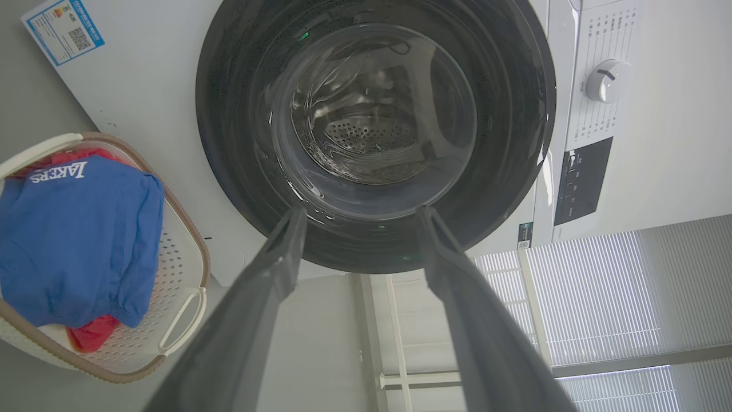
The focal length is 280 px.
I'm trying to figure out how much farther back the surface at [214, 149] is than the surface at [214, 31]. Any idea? about 8.1 centimetres
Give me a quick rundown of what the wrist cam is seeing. The gripper's two fingers point at the round, dark-rimmed door of a white front-loading washing machine. A laundry basket holding blue and red clothes is on the left, and the machine's dial and dark display panel are on the right. The view is rotated, with ribbed translucent panels in a frame at the lower right.
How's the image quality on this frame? It's a bit hazy and low in contrast, with the gripper fingers blurred, but the main objects are still easy to make out.
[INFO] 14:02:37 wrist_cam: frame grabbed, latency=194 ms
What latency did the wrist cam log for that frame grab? The logged latency was 194 ms.
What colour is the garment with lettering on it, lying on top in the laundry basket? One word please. Blue
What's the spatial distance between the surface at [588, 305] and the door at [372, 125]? about 223.5 centimetres
